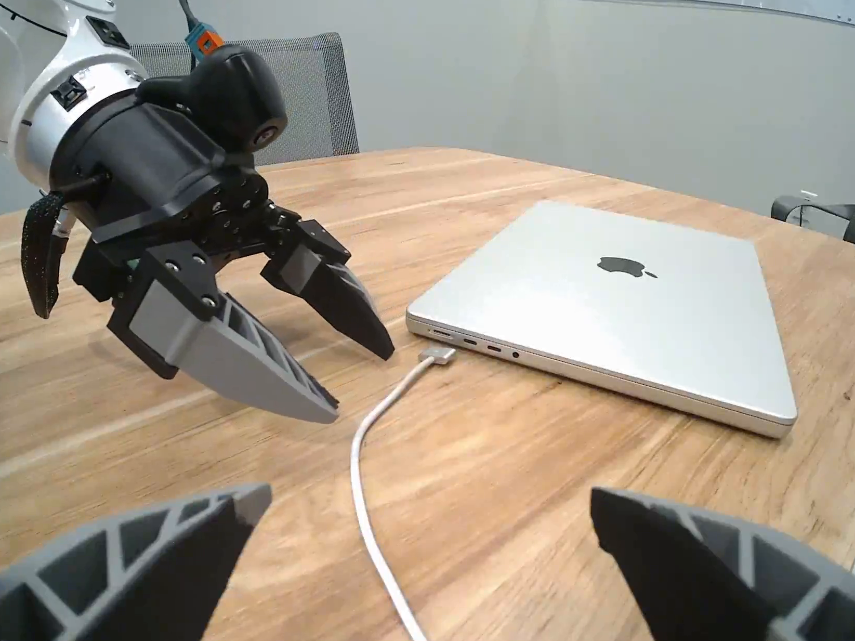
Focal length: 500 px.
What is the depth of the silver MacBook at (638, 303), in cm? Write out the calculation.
True size ≈ 21.8 cm
Edges: (471, 255), (781, 345)
Apparent size = √((781 - 471)² + (345 - 255)²) = 323 px
Distance = focal length × true size / apparent size = 500 × 21.8 / 323 = 33.7 cm
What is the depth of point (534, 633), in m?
0.156
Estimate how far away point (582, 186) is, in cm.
69.2
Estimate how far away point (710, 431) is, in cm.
24.5
